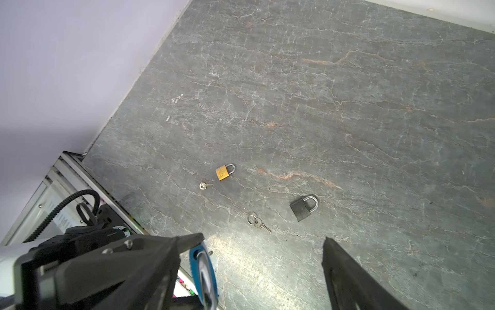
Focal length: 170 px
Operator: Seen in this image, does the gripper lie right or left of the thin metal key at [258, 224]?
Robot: left
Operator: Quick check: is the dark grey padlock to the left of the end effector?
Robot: no
